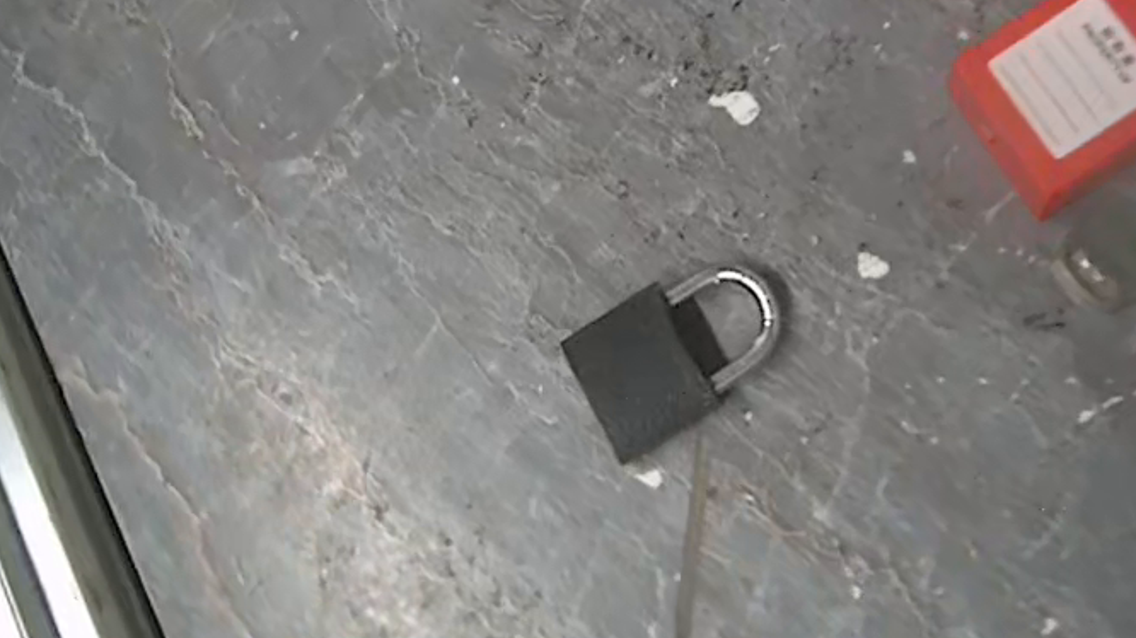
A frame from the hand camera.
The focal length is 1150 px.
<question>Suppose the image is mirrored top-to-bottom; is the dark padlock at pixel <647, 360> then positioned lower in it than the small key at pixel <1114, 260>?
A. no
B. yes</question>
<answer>A</answer>
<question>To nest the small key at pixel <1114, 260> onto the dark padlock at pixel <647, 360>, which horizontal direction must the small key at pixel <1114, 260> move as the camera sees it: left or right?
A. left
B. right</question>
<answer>A</answer>
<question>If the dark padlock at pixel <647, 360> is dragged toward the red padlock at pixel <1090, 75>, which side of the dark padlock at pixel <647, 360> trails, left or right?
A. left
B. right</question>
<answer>A</answer>
